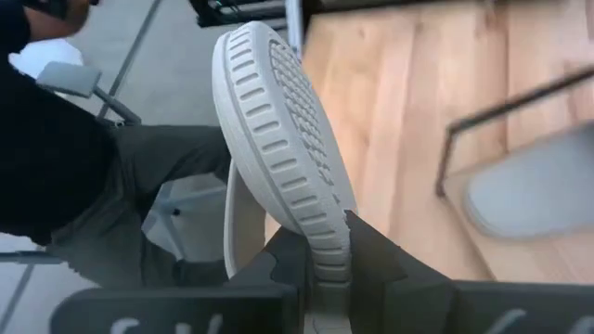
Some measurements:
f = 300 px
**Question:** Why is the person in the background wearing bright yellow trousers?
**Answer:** The person's trousers aren't bright yellow; they look dark grey.

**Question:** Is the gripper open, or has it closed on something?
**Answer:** It has closed on a pale, ridged item that looks like a sandal.

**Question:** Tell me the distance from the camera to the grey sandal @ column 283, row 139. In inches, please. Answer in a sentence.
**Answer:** The grey sandal @ column 283, row 139 sits 3.1 in from the camera.

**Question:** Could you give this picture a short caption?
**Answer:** Gripper holding a pale sandal near a wooden surface

